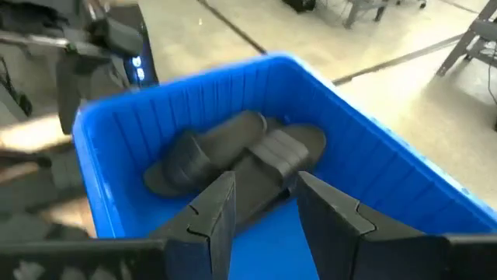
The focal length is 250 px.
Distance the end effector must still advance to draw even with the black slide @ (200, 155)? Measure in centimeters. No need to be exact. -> Still 34 centimeters.
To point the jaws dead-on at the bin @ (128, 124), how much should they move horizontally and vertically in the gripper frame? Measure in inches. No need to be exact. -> The in-plane displacement from the gripper axis to the bin @ (128, 124) amounts to 9 inches to the left and 3 inches down.
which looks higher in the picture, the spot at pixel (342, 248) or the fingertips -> In the picture, the fingertips appear higher than the spot at pixel (342, 248).
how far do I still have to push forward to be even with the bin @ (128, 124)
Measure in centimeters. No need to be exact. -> It's 33 centimeters.
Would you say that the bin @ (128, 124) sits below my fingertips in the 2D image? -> No.
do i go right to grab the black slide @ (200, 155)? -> No
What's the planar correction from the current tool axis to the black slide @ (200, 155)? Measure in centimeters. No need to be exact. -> It's 10 centimeters to the left and 14 centimeters down.
